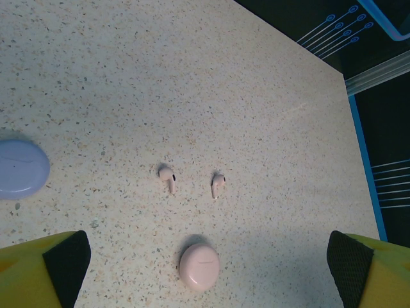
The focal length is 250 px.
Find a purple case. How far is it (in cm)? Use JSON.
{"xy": [19, 168], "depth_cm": 19.7}
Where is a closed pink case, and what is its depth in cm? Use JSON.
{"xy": [199, 266], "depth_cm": 26.8}
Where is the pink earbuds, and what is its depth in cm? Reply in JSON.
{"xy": [168, 179], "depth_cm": 28.8}
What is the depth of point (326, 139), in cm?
56.0
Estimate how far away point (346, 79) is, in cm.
74.6
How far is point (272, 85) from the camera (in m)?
0.48
